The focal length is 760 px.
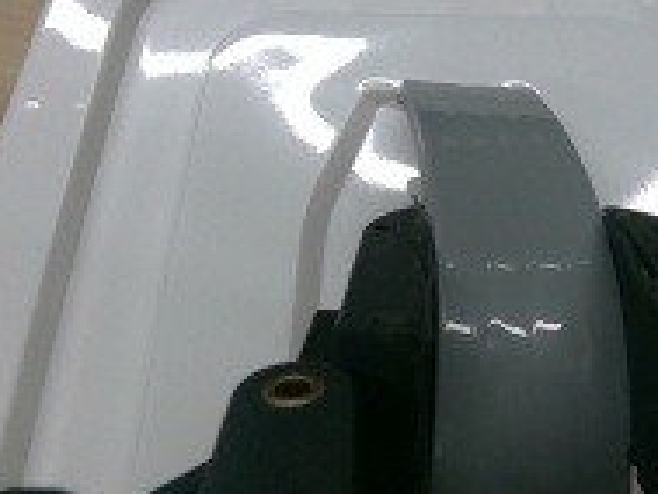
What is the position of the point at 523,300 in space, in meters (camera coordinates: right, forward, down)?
(0.026, 0.098, 0.007)

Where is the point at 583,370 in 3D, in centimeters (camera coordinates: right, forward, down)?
(3.2, 9.1, 1.6)

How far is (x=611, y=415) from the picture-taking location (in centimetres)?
9.0

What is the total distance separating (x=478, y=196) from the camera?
0.119m

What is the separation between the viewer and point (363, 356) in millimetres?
83

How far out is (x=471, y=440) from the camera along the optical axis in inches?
3.56

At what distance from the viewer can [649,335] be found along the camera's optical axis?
0.085 metres

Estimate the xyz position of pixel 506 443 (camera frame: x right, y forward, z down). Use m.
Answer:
(0.022, 0.090, 0.024)

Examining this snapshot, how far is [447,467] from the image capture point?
0.090 meters

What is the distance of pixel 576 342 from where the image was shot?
93mm

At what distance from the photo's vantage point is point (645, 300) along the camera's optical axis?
87 mm

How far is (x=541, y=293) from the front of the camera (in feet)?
0.327
